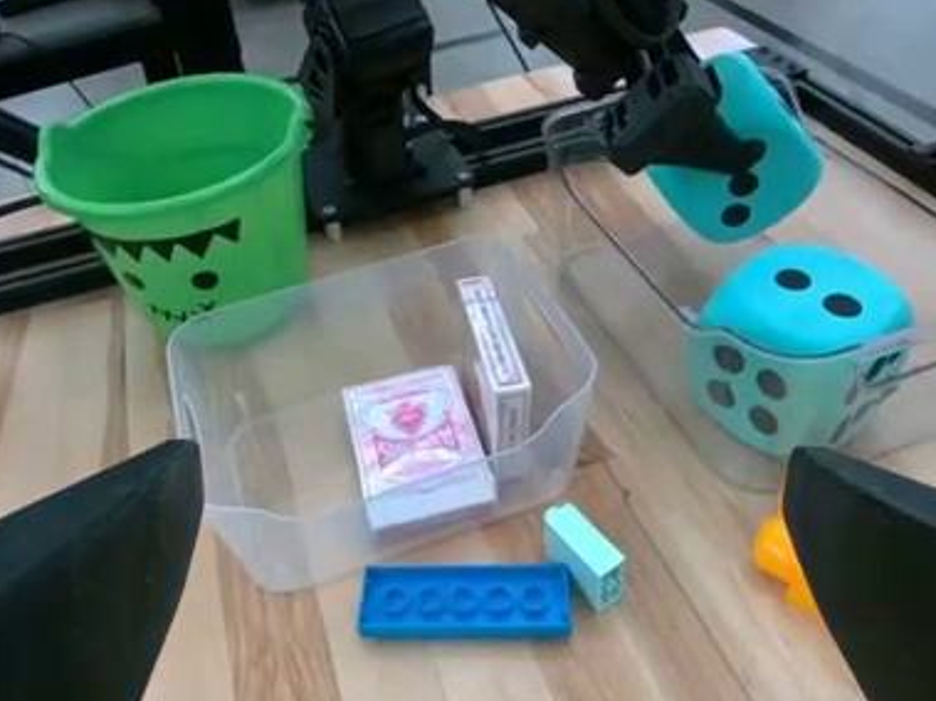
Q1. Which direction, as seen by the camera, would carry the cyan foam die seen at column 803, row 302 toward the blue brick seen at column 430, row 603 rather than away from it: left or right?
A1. Left.

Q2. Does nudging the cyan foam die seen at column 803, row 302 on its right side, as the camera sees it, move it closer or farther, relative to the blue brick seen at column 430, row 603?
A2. Closer.

